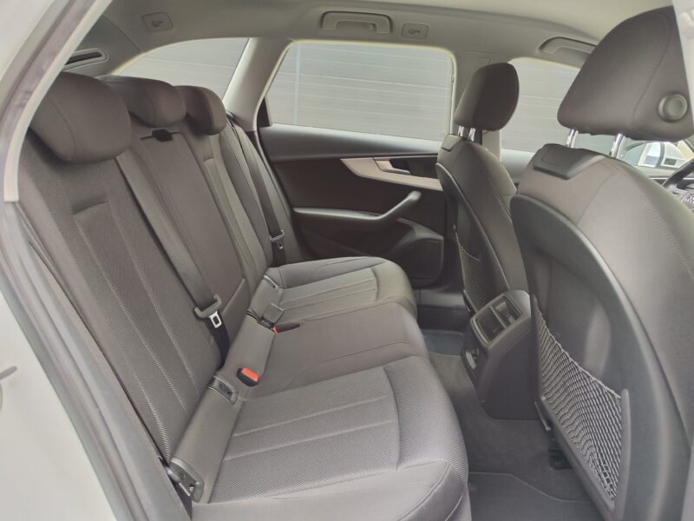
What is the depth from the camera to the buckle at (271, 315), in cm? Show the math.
Edges: (278, 304), (265, 326)
True span across the view ≈ 8.1 cm
Apparent span = √((278 − 265)² + (326 − 304)²) = 26 px
Focal length ≈ 460 px
Depth = focal length × true span ÷ apparent span = 460 × 8.1 ÷ 26 = 143.3 cm
